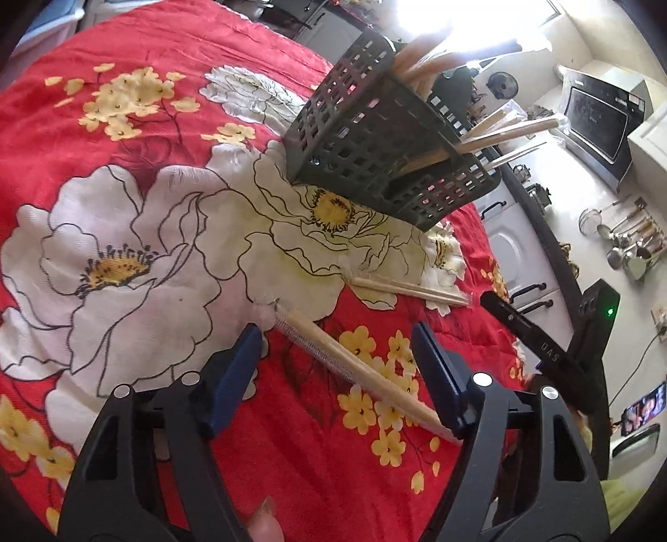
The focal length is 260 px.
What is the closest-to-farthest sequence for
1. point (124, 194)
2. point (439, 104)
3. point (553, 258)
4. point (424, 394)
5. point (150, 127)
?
1. point (124, 194)
2. point (150, 127)
3. point (424, 394)
4. point (439, 104)
5. point (553, 258)

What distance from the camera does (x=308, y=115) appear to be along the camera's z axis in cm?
17.4

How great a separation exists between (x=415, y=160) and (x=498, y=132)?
0.250 ft

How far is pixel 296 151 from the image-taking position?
0.568ft

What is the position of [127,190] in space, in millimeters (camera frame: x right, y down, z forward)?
(-98, -38, 88)

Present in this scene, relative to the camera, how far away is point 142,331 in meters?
0.08

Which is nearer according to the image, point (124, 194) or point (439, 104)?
point (124, 194)

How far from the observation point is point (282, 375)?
4.33 inches

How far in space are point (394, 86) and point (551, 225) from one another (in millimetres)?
1515

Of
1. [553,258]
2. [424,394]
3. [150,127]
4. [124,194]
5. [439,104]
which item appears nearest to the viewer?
[124,194]

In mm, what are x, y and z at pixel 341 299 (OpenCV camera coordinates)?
(5, 17, 154)

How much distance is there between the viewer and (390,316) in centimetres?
17.8

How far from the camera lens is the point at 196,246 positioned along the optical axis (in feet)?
0.36

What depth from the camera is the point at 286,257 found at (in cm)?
14.1

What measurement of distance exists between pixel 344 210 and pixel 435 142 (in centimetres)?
8.6

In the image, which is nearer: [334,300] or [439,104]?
[334,300]

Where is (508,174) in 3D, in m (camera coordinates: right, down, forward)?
(0.683, -0.372, 0.783)

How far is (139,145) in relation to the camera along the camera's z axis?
0.10 metres

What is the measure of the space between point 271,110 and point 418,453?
295 millimetres

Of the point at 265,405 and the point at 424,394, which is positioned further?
the point at 424,394

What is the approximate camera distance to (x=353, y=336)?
14.8 centimetres

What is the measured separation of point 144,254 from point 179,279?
2.0 cm

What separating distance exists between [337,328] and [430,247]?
0.16 metres
